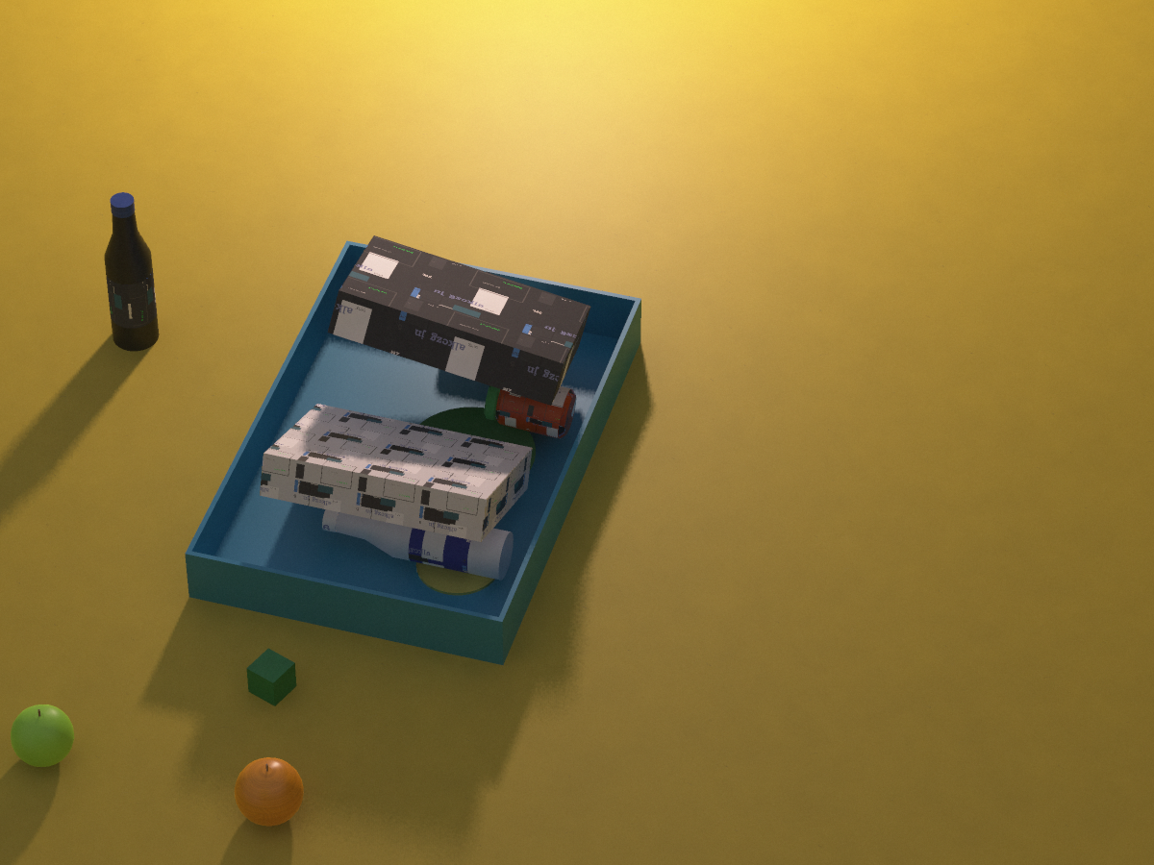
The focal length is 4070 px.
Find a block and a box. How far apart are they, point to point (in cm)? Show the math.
Block: at (271, 677), depth ~ 479.9 cm
Box: at (460, 319), depth ~ 504.0 cm
Difference across the image ~ 47.9 cm
Depth difference = 504.0 - 479.9 = 24.1 cm
Straight-line distance = sqrt(difference across the image**2 + depth difference**2) = sqrt(47.9**2 + 24.1**2) = 53.6 cm
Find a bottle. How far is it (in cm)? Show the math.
Location: (429, 545)
Edge pixels: (323, 519), (511, 557)
Size in pixels = sqrt((511 - 323)**2 + (557 - 519)**2) = 192 px
Real size ~ 23.8 cm
Distance from the camera = focal length * real size / size in pixels = 4070 * 23.8 / 192 = 504.5 cm
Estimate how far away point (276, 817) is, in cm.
464.8
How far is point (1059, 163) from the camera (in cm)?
554.5
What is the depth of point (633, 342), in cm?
523.8
